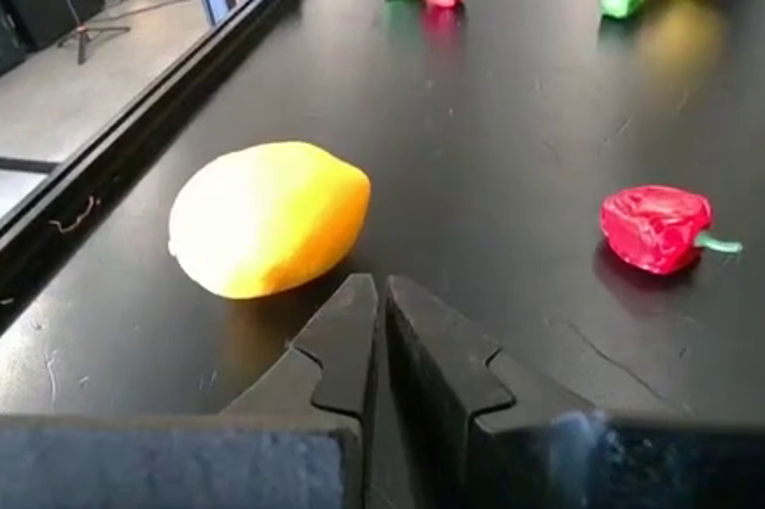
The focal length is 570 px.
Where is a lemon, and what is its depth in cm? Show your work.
Position in the image: (268, 210)
Edge pixels: (170, 243), (369, 193)
Apparent size = sqrt((369 - 170)**2 + (243 - 193)**2) = 205 px
True size ~ 7.9 cm
Depth = focal length * true size / apparent size = 570 * 7.9 / 205 = 22.0 cm
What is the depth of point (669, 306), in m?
0.20
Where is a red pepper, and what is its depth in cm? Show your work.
Position in the image: (653, 216)
Edge pixels: (655, 185), (681, 269)
Apparent size = sqrt((681 - 655)**2 + (269 - 185)**2) = 88 px
True size ~ 3.2 cm
Depth = focal length * true size / apparent size = 570 * 3.2 / 88 = 20.7 cm
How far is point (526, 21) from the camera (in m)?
0.38
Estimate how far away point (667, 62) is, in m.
0.32
